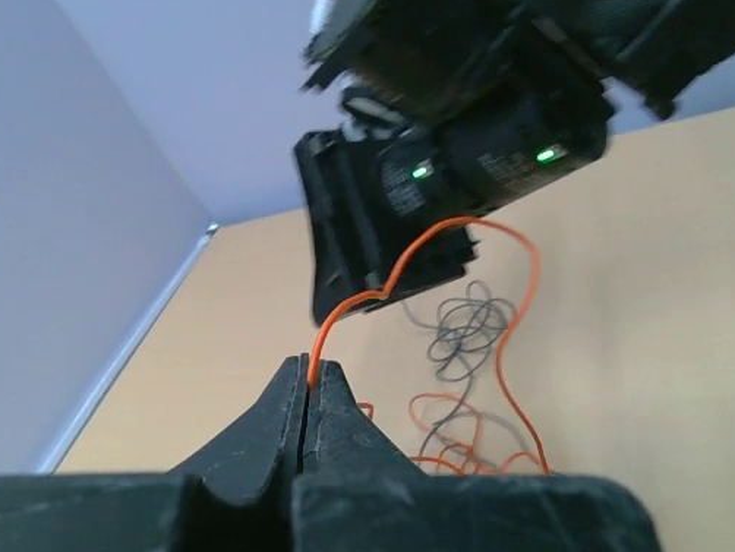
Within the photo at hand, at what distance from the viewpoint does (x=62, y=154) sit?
698 millimetres

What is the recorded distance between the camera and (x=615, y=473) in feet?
1.172

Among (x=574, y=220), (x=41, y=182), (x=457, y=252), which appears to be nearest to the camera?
(x=457, y=252)

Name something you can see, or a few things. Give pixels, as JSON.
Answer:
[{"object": "single orange strand", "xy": [453, 223]}]

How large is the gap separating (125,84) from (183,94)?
9.0 centimetres

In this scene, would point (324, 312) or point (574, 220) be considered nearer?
point (324, 312)

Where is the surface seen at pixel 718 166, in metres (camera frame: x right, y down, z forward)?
(0.311, -0.097, 0.528)

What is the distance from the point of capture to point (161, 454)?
54.7 cm

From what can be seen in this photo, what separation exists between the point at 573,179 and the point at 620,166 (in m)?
0.045

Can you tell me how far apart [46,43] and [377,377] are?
58.5cm

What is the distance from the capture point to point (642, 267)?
47.6 cm

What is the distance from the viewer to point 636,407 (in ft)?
1.263

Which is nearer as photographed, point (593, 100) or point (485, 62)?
point (485, 62)

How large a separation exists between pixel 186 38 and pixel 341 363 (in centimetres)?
46.2

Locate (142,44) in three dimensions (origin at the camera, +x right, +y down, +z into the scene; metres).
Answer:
(-0.290, -0.298, 0.735)

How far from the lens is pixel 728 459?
0.337 metres

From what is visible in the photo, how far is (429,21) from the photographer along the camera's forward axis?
8.03 inches

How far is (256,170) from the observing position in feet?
2.706
